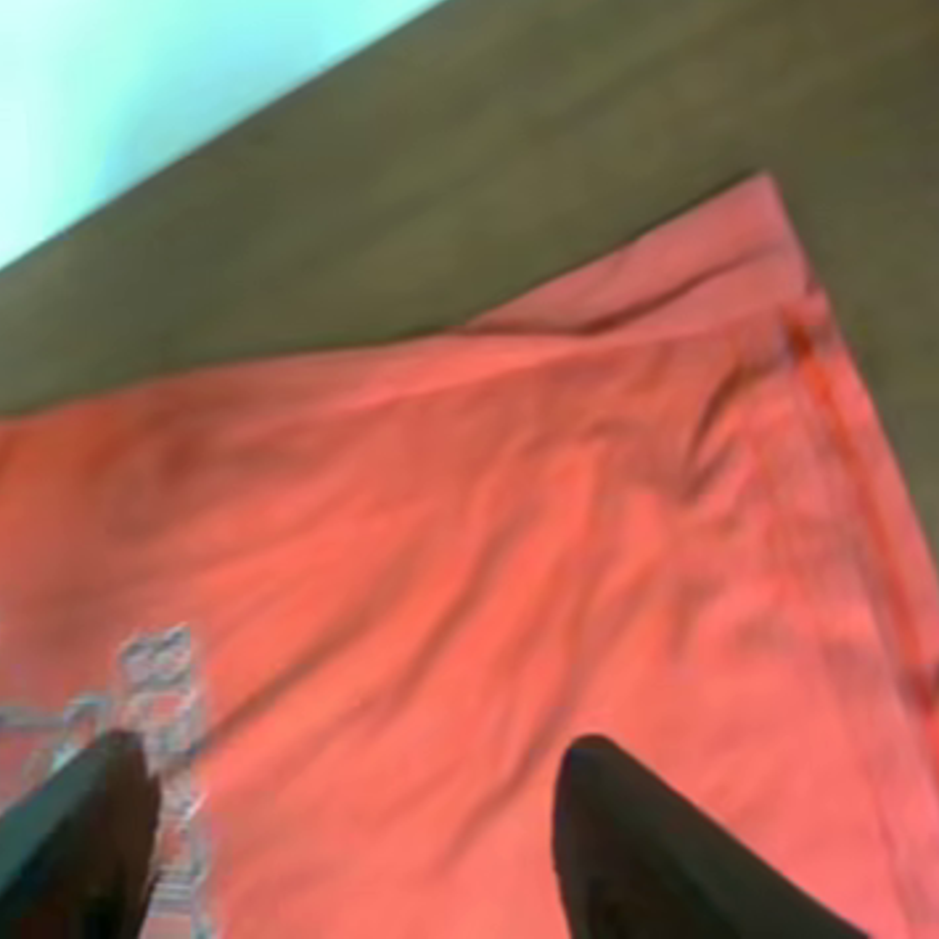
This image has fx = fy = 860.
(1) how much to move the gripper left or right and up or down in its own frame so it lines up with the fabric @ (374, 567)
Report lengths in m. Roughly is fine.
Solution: 0.01 meters right, 0.15 meters down.
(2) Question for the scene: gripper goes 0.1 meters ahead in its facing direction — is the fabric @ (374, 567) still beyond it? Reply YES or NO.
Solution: YES
